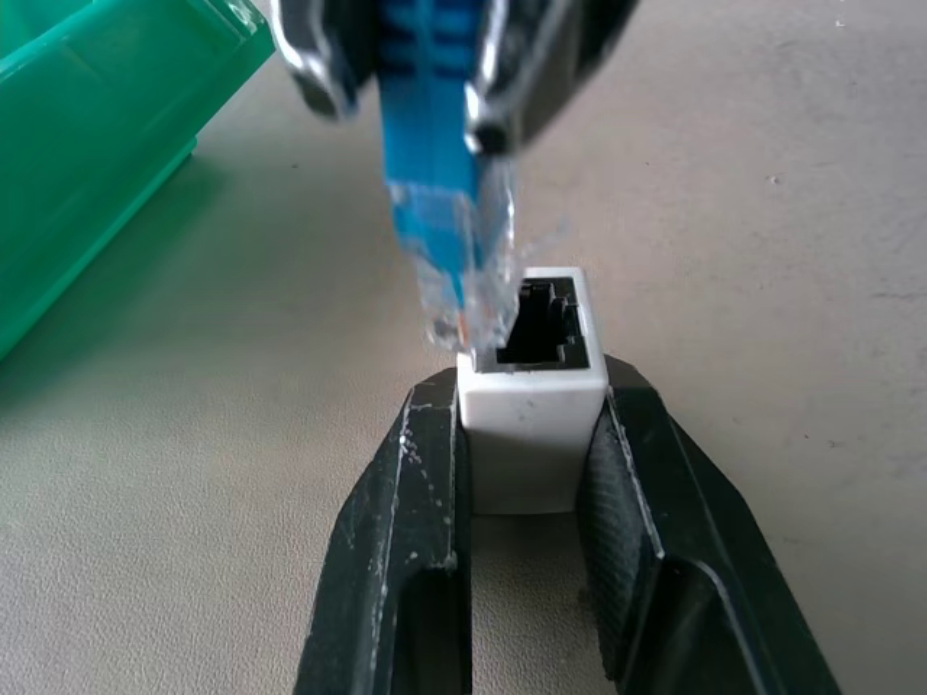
the tiny white plastic coupler est. width: 1.8 cm.
the tiny white plastic coupler measured length: 3.6 cm.
camera range to the tiny white plastic coupler: 7.0 cm.
